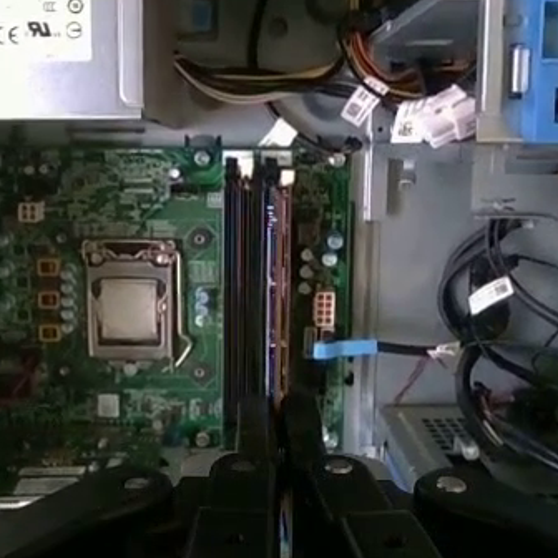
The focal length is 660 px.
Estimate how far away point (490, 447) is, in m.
0.307
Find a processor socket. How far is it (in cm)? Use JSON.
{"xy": [133, 273], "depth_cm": 35.4}
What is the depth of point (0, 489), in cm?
30.5
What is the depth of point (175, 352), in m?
0.362
